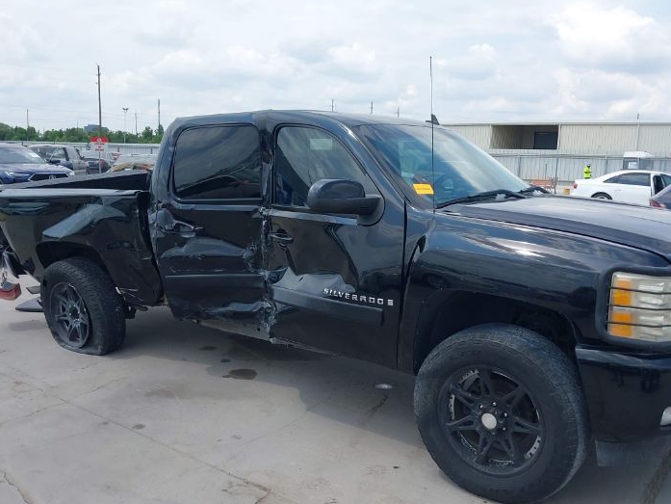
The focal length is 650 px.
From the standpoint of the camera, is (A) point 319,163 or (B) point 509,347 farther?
(A) point 319,163

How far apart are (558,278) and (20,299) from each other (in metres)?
6.85

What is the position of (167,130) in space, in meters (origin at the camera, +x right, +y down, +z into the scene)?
(-1.24, -0.90, 4.88)

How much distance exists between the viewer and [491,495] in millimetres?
3185

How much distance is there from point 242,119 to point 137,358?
88.4 inches

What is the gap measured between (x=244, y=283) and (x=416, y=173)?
1392 mm

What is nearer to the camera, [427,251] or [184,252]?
[427,251]

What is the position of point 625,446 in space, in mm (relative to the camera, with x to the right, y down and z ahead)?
(1329, 892, 2950)

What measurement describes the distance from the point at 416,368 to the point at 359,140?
1.37 metres

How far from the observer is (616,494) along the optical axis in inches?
130

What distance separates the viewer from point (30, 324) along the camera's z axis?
257 inches

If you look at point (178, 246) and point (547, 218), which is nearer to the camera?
point (547, 218)

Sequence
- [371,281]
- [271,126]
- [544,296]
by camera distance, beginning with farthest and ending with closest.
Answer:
[271,126]
[371,281]
[544,296]

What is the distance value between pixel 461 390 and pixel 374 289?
73 centimetres

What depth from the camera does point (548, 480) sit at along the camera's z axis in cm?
299

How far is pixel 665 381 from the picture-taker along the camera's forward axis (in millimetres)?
2739

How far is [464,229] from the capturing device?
130 inches

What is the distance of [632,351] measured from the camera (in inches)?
111

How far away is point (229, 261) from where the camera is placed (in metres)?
4.46

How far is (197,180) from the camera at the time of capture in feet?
15.2

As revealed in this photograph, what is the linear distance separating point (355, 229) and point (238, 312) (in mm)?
1202

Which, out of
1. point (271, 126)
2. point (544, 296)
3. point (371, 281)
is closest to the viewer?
point (544, 296)

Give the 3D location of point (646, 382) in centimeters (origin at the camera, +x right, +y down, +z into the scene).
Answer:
(133, 55, 275)
